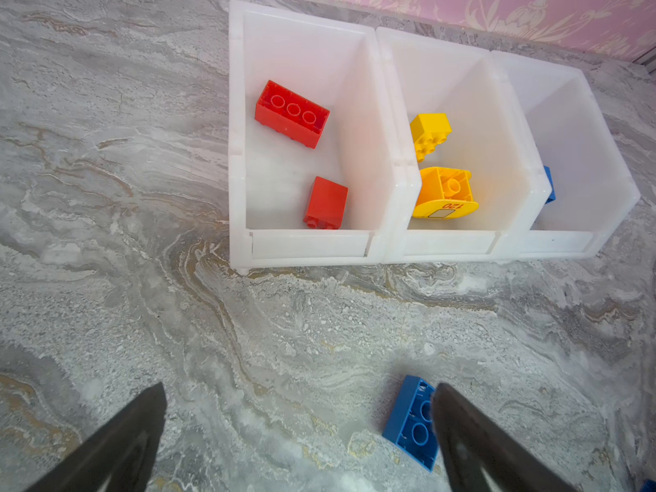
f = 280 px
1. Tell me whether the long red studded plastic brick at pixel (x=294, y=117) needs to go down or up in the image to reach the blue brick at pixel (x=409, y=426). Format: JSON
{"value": "down"}
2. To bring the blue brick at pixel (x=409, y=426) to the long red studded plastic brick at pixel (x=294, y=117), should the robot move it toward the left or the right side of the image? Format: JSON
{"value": "left"}
